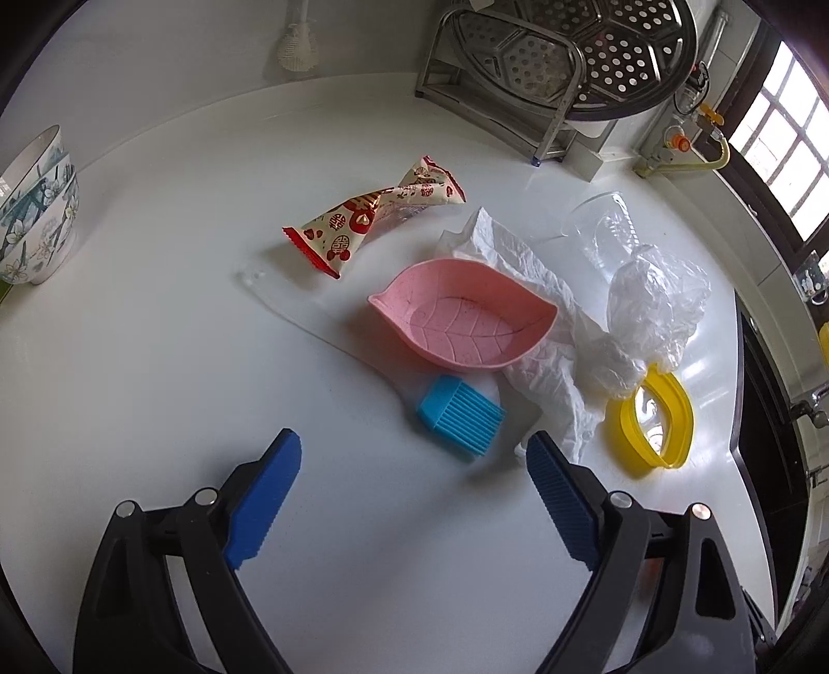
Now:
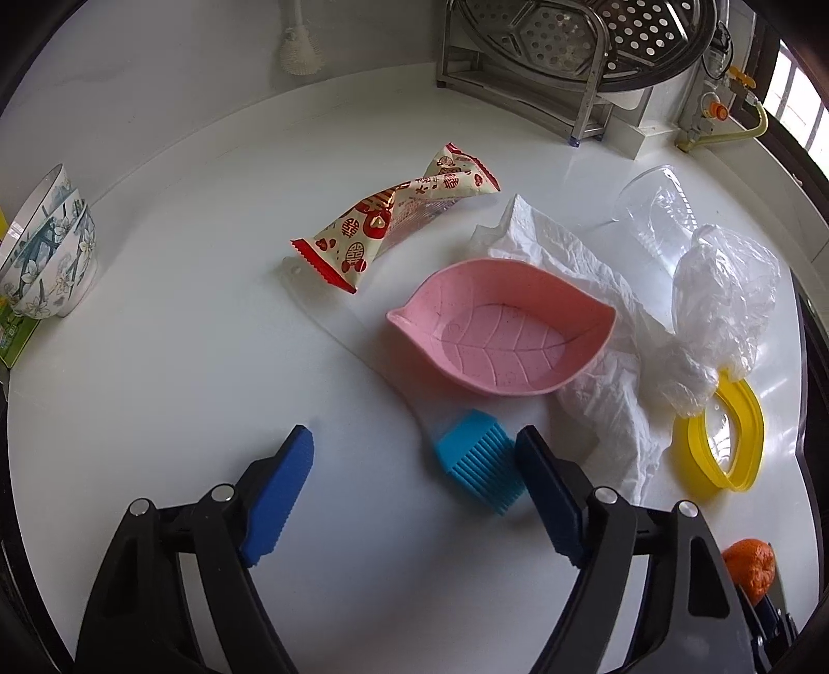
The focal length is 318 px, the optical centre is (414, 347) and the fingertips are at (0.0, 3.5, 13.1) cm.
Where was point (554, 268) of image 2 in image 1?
[507, 271]
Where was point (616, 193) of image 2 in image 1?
[568, 212]
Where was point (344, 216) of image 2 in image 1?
[332, 211]
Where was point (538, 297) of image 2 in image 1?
[492, 294]
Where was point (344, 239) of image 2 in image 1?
[331, 231]
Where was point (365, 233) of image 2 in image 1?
[351, 227]
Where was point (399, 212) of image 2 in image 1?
[379, 212]
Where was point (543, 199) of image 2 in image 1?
[503, 211]
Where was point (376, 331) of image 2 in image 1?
[356, 311]
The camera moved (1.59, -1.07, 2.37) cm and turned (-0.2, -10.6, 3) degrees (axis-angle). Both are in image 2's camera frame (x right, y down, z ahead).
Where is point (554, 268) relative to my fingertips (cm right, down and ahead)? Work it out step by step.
Match in image 1: (507, 271)
Lens distortion: too large to triangulate
Estimated depth ~ 15.0 cm
Right of the camera ~ 7.3 cm
Down from the camera ~ -4.1 cm
Offset = (right, down, depth) - fingertips = (7.3, -4.1, 15.0) - (0.0, 3.5, 13.1) = (7.3, -7.6, 1.9) cm
Between the fingers? no
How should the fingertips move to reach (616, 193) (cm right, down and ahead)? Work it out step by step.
Match in image 1: (568, 212)
Lens distortion: too large to triangulate
Estimated depth ~ 21.8 cm
Right of the camera ~ 18.2 cm
Down from the camera ~ -13.8 cm
Offset = (right, down, depth) - fingertips = (18.2, -13.8, 21.8) - (0.0, 3.5, 13.1) = (18.2, -17.3, 8.7) cm
Between the fingers? no
